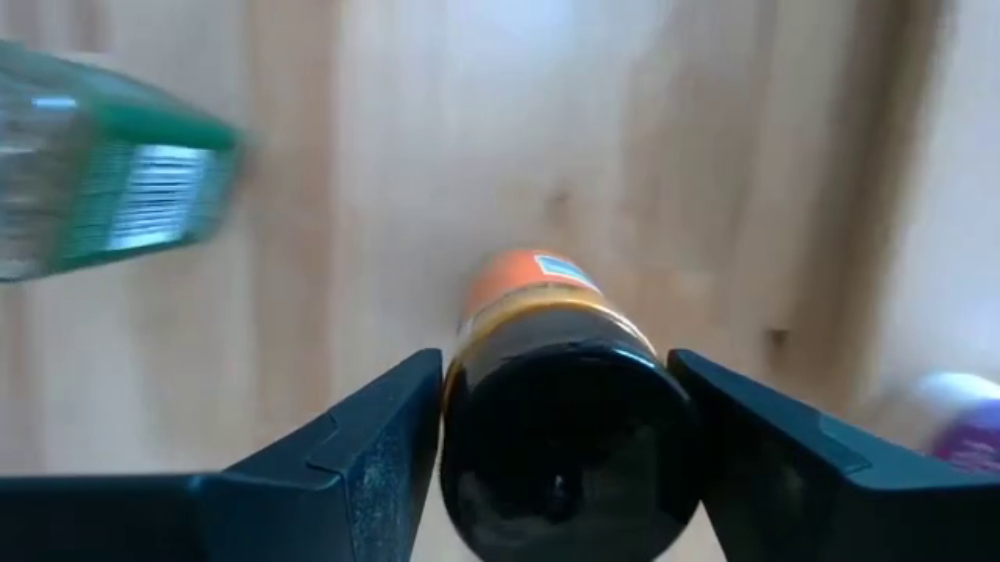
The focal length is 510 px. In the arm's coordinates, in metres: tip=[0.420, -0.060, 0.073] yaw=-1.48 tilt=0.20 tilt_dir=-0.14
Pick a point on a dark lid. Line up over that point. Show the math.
Dark lid: at (571, 461)
Spot straight below the gripper: (558, 368)
Error right in the image ≈ -0.002 m
Error up in the image ≈ -0.005 m
Image right, in the arm's axes = (cos(yaw), sin(yaw)) = (cos(-1.48), sin(-1.48)) = (0.091, -0.996)
Image up, in the arm's axes = (-sin(yaw), cos(yaw)) = (0.996, 0.091)
Move = error right * image right + error up * image up = -0.002 * (0.091, -0.996) + (-0.005) * (0.996, 0.091) = (-0.005, 0.002) m
Target = tip + move = (0.420, -0.060) + (-0.005, 0.002) = (0.415, -0.058) m
Length of the move = sqrt((-0.005)^2 + 0.002^2) = 0.005 m
Already lined up (within 0.02 m)? 0.005 < 0.02, so yes
